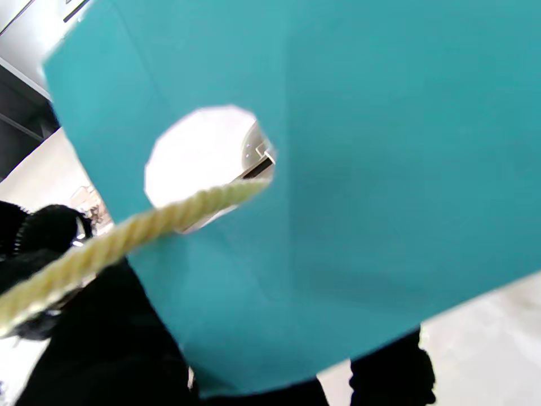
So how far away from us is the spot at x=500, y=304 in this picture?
The spot at x=500, y=304 lies at roughly 397 mm from the camera.
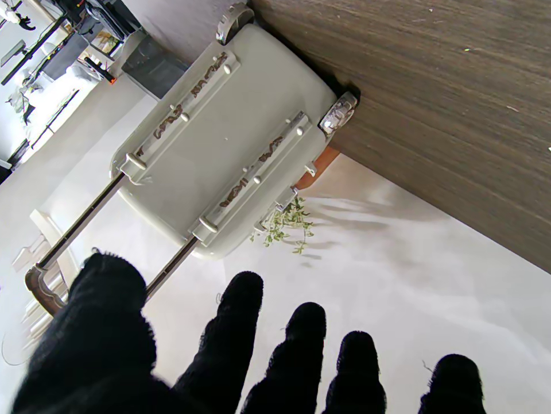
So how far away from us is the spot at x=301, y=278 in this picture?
The spot at x=301, y=278 lies at roughly 474 mm from the camera.
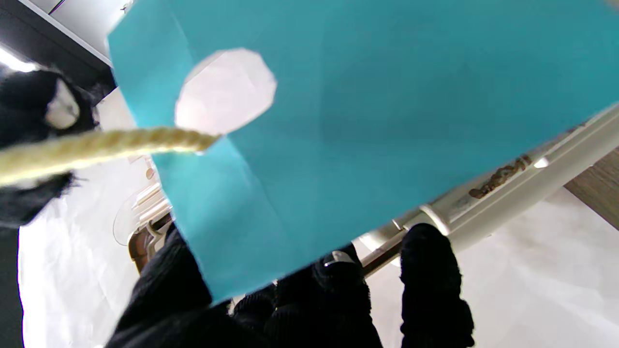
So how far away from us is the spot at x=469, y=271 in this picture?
The spot at x=469, y=271 lies at roughly 372 mm from the camera.
